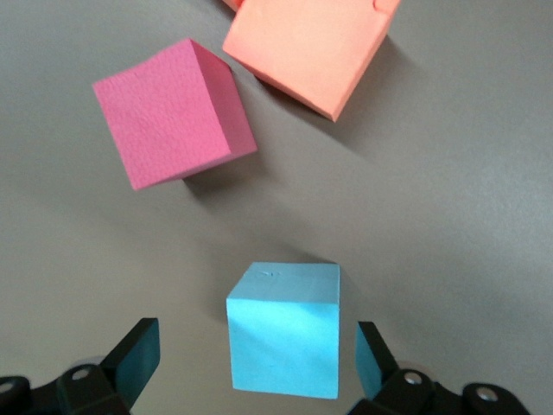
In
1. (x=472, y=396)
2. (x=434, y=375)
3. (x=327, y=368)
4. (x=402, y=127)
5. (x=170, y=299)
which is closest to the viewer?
(x=472, y=396)

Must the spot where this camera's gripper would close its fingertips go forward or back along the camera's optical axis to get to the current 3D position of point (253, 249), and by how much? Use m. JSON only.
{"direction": "forward", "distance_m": 0.074}

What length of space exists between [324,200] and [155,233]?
12.7 cm

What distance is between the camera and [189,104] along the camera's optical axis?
0.167 metres

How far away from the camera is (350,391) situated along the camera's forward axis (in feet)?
0.812

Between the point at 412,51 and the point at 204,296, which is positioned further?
the point at 204,296

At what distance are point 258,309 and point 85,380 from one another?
0.301ft

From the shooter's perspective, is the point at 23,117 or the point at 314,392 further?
the point at 23,117

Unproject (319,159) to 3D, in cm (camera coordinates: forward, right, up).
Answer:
(21.7, 2.6, 3.3)

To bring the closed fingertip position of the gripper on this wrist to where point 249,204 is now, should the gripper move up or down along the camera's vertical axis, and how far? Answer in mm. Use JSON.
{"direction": "up", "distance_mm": 67}

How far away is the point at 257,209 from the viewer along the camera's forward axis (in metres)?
0.232

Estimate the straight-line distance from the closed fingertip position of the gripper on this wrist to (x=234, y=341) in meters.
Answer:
0.027

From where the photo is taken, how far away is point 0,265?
0.924ft

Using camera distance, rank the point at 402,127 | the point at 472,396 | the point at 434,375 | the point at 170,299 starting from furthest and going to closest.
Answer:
the point at 170,299
the point at 434,375
the point at 402,127
the point at 472,396

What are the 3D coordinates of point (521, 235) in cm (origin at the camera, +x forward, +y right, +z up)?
(20.5, 15.0, -1.5)

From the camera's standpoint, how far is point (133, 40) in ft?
0.732

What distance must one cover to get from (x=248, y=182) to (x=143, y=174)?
72 millimetres

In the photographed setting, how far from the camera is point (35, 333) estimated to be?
290mm

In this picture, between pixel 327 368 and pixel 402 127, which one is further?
pixel 402 127

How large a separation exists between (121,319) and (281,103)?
212mm

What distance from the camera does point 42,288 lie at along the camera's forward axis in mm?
279

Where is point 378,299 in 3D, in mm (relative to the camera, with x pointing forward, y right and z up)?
(229, 68, -61)

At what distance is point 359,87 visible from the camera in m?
0.204

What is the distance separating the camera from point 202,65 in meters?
0.167

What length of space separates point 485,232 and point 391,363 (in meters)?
0.134

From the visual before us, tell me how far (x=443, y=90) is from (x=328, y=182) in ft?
0.284

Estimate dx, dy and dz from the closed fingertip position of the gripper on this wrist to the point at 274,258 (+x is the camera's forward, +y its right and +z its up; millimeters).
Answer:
(72, 7, 29)
